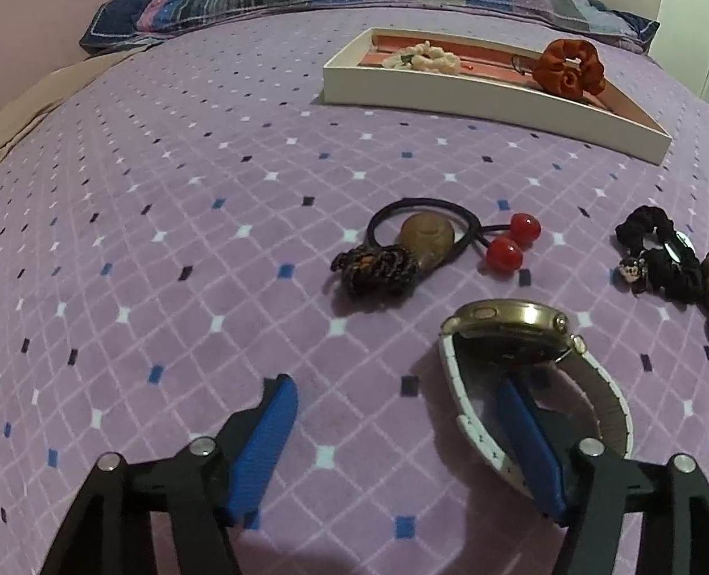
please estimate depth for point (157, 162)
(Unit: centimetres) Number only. 22.8
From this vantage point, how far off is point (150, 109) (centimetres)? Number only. 32.7
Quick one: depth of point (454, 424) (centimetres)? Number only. 10.9
